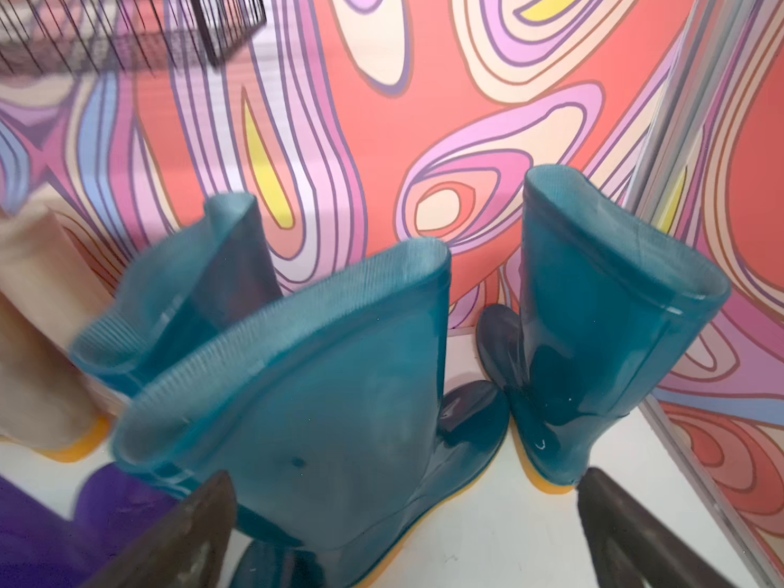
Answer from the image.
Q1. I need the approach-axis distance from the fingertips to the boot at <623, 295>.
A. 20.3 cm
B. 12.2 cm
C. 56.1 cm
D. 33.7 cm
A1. B

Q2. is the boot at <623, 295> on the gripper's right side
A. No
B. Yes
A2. B

